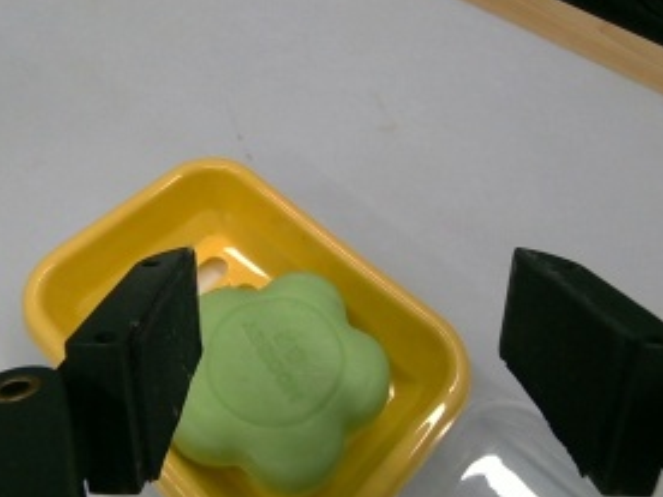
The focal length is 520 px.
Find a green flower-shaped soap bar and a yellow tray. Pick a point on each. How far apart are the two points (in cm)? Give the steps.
Green flower-shaped soap bar: pixel (291, 378), depth ~ 14.2 cm
Yellow tray: pixel (210, 210), depth ~ 20.6 cm
Offset in the image plane ~ 6.2 cm
Depth offset = 20.6 - 14.2 = 6.4 cm
Distance = sqrt(offset in the image plane**2 + depth offset**2) = sqrt(6.2**2 + 6.4**2) = 8.9 cm
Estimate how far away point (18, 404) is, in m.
0.063
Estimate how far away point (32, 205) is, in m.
0.229
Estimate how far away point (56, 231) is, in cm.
22.2
